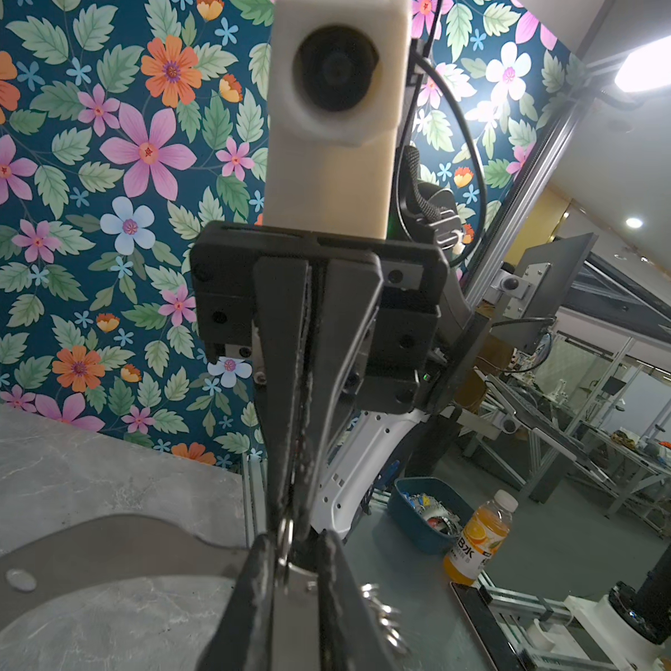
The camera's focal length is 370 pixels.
### Looking at this frame, how far are the fingertips from the key?
1.1 inches away.

